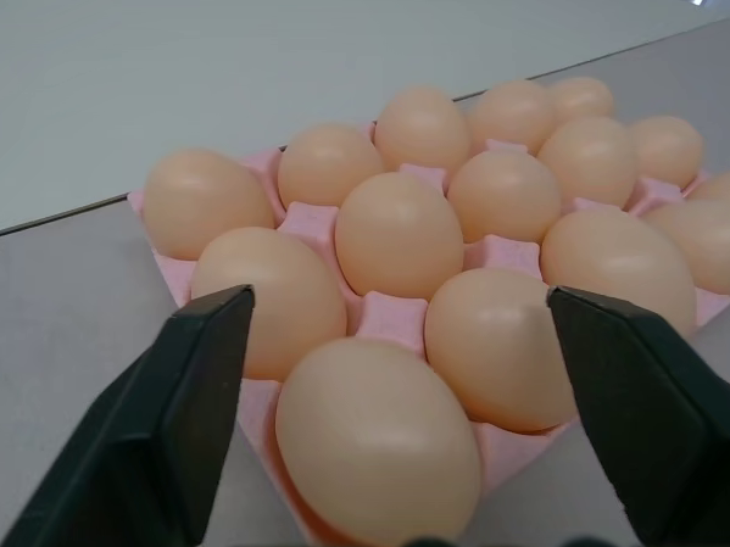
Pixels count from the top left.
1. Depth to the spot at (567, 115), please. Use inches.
About 9.0 inches
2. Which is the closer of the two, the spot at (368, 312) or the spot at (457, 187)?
The spot at (368, 312)
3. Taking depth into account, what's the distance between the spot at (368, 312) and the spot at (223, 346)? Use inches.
About 2.0 inches
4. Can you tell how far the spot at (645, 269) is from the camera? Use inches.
About 5.2 inches
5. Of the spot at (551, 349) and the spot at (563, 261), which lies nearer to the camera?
The spot at (551, 349)
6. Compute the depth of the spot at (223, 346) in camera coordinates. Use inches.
About 3.2 inches
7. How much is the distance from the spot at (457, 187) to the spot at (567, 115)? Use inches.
About 4.2 inches
